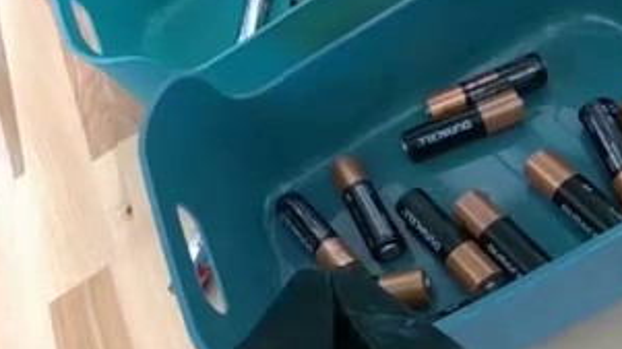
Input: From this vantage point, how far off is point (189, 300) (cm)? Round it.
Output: I'd estimate 20 cm.
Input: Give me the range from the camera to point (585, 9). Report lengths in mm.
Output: 291 mm or so.
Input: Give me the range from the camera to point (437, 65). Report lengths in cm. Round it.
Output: Roughly 30 cm.
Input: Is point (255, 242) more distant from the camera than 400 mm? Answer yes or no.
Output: No.
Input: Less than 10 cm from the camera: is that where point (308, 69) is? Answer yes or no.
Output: No.
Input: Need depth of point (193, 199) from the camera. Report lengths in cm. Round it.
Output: Looks like 25 cm.
